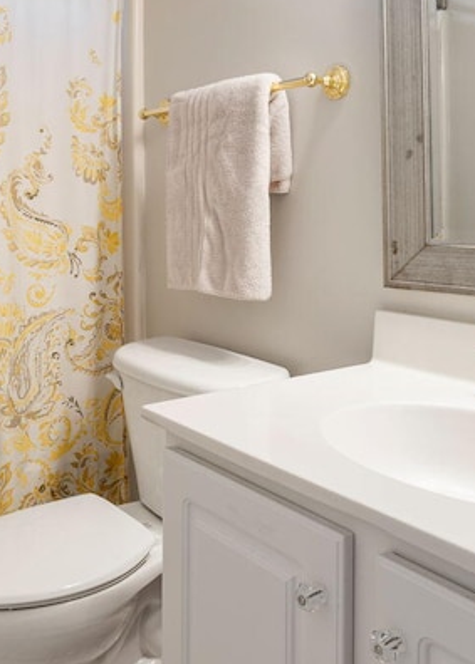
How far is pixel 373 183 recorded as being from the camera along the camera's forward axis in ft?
4.18

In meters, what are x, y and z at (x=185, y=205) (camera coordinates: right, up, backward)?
(-0.11, 0.27, -1.49)

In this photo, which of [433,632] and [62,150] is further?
[62,150]

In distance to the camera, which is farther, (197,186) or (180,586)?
(197,186)

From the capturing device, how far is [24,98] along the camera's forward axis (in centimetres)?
167

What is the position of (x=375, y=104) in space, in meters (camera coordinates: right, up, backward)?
(0.24, 0.41, -1.25)

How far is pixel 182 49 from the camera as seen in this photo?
5.54ft

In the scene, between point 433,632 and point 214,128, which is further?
point 214,128

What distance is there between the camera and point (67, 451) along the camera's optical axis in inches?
74.4

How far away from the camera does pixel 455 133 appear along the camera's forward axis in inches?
44.7

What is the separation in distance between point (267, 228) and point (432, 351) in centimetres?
38

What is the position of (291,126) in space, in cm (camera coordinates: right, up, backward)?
(11, 42, -140)

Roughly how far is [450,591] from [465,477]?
1.27ft

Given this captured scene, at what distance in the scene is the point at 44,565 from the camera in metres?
1.32

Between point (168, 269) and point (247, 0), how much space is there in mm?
607

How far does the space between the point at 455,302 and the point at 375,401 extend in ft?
0.81

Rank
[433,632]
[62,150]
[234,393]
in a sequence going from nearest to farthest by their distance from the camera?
[433,632]
[234,393]
[62,150]

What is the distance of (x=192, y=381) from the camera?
4.67ft

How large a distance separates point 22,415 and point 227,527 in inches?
40.8

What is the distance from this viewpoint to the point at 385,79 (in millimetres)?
1192

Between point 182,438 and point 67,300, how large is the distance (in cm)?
96

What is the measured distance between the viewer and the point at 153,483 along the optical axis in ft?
5.28

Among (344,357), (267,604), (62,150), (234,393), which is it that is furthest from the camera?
(62,150)
